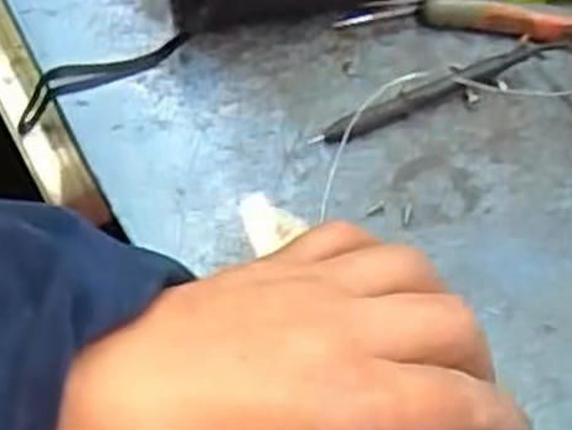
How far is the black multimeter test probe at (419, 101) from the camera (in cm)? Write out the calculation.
Opposite edges: (321, 136), (542, 49)
Physical size ≈ 10.7 cm
Apparent size = sqrt((542 - 321)^2 + (136 - 49)^2) = 238 px
Focal length ≈ 950 px
Distance = focal length * physical size / apparent size = 950 * 10.7 / 238 = 42.7 cm
